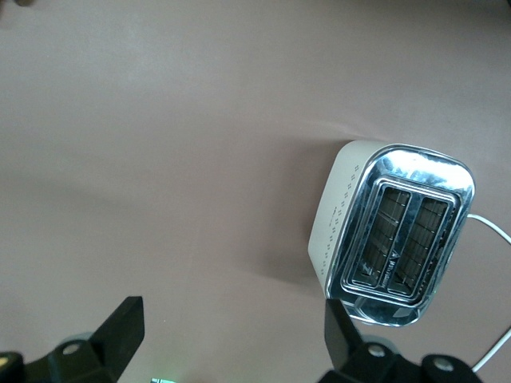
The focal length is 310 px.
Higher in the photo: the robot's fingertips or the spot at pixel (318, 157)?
the spot at pixel (318, 157)
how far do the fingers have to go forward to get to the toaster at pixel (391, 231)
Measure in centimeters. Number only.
25.3
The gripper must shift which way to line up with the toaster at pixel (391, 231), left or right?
right
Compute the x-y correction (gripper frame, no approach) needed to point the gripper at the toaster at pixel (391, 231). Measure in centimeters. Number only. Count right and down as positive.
[19.6, 2.3]
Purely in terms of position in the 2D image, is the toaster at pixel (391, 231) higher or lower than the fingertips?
higher
